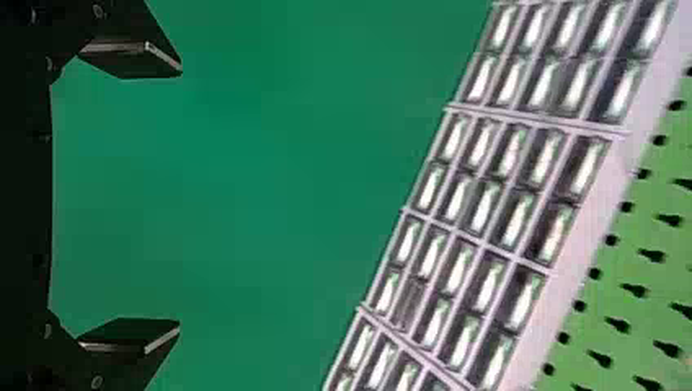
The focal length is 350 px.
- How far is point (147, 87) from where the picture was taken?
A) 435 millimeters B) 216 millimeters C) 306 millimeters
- C) 306 millimeters
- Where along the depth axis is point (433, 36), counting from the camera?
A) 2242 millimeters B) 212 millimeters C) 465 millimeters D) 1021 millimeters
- C) 465 millimeters
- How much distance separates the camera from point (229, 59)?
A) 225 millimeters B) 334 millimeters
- B) 334 millimeters
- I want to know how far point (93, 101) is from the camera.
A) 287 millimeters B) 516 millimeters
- A) 287 millimeters
